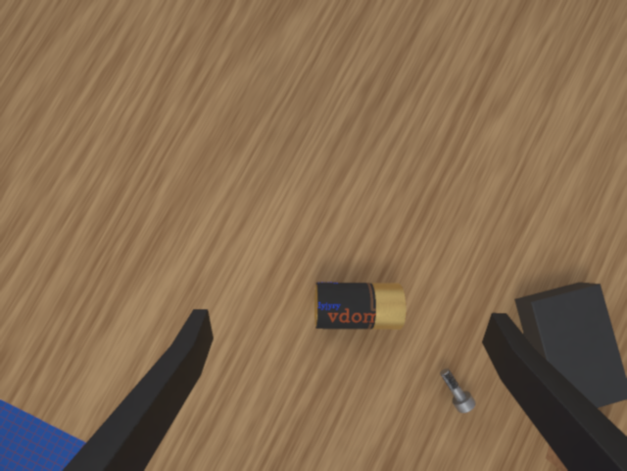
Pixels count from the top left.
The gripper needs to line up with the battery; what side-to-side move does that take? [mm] Right 18 millimeters.
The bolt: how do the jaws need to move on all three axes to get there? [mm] Right 95 millimeters / down 147 millimeters / forward 80 millimeters.
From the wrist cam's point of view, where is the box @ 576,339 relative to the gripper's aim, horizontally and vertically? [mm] Right 179 millimeters / down 109 millimeters.
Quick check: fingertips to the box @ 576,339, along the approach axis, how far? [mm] About 101 millimeters.
